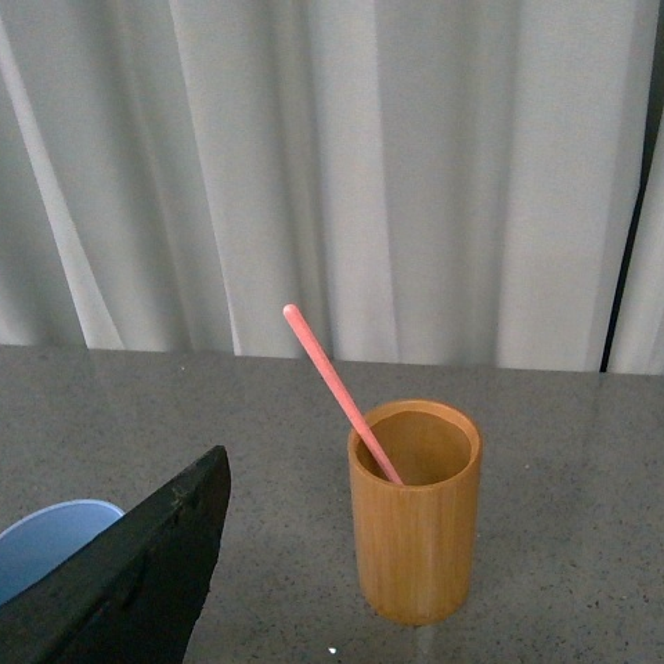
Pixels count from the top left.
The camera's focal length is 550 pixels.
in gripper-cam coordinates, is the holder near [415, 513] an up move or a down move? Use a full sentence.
To be aimed dead at the holder, I should move in my camera view down.
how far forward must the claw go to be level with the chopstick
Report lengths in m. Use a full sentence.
Measured along the approach axis, the fingertips are short of the chopstick by 0.188 m.
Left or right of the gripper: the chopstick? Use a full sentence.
In the photo, the chopstick is found to the left of the gripper.
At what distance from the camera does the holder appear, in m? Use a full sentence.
The depth at the holder is 0.302 m.
